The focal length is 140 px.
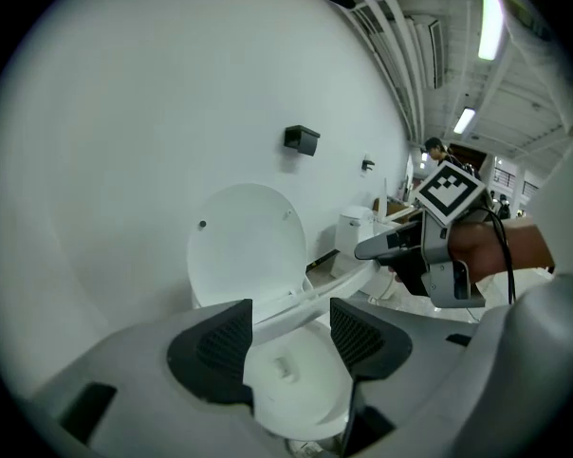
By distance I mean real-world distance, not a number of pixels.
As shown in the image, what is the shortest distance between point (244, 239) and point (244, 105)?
57.4cm

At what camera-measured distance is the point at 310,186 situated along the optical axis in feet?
3.124

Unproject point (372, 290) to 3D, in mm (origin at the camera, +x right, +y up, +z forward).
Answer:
(699, -505, 1008)

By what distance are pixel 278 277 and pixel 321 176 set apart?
0.805 metres

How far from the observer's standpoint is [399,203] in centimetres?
187.5

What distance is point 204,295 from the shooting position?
1.079ft

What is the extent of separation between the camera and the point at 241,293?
400mm

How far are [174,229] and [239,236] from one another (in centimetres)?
34.2

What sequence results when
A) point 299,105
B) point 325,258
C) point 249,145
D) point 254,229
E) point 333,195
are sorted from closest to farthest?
point 254,229, point 249,145, point 299,105, point 333,195, point 325,258

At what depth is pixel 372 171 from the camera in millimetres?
1661

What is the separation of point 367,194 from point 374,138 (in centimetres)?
74.2

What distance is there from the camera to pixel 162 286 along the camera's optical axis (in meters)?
0.505

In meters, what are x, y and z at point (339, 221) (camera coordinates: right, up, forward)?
(0.410, 0.060, 1.074)

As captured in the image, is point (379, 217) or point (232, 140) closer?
point (232, 140)

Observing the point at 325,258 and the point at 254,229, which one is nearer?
the point at 254,229

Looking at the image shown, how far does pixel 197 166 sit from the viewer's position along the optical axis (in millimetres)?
478

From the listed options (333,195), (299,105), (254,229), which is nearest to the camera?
(254,229)

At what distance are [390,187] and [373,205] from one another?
1042mm

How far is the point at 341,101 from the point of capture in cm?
85.5

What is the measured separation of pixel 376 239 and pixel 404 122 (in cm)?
457.4

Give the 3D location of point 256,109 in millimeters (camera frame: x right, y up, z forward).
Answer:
(-137, 541, 532)

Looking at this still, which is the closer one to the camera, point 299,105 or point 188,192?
point 188,192

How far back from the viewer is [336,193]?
1.211 m
